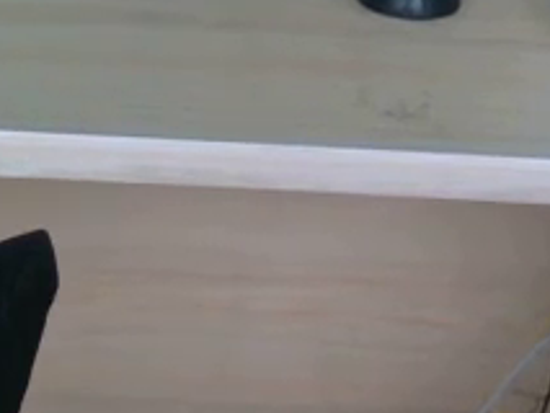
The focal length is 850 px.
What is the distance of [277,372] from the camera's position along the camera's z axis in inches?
38.99

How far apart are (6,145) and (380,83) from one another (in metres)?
0.15

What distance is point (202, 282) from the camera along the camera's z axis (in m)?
0.92

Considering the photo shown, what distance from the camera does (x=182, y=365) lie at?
3.249 ft

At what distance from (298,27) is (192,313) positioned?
590mm

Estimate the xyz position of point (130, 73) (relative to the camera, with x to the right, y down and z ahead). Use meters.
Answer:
(-0.057, -0.052, 0.347)

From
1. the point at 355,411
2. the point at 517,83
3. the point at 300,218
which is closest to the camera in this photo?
the point at 517,83

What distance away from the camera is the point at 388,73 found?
36.0 cm

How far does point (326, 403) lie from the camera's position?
1.01m

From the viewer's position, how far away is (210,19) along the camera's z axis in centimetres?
40.4

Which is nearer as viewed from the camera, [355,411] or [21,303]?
[21,303]

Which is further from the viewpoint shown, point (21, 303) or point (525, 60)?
point (525, 60)

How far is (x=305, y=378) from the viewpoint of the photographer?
3.249 feet

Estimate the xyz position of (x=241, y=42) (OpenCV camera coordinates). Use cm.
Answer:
(-1.4, -7.1, 38.1)

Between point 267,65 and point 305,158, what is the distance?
0.255ft

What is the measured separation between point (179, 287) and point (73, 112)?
0.63 metres

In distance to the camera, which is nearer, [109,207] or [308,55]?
[308,55]

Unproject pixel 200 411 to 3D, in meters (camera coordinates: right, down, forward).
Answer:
(-0.093, 0.256, 1.034)

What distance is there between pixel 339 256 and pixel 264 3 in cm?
49.6

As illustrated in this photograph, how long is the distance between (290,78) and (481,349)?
2.228ft

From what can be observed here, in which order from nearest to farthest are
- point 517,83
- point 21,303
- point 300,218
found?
point 21,303 → point 517,83 → point 300,218

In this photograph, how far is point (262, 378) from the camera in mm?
994

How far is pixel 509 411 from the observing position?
3.233 ft
